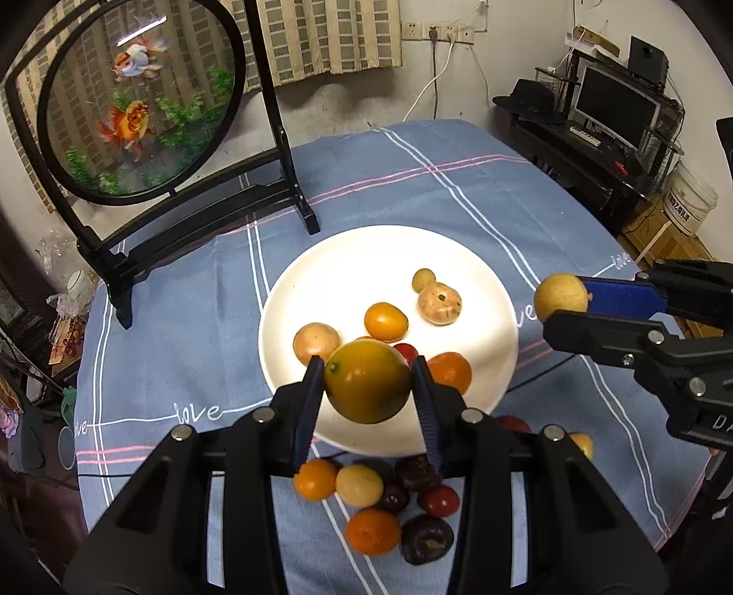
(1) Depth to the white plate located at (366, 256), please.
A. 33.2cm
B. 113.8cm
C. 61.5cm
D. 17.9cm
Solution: A. 33.2cm
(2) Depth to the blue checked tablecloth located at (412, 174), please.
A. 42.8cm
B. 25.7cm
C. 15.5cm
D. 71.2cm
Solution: A. 42.8cm
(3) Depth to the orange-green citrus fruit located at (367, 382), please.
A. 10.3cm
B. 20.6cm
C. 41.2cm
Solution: A. 10.3cm
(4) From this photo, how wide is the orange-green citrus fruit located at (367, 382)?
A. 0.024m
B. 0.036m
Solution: B. 0.036m
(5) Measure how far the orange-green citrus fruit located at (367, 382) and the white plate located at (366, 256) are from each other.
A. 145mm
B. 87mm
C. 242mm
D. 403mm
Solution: C. 242mm
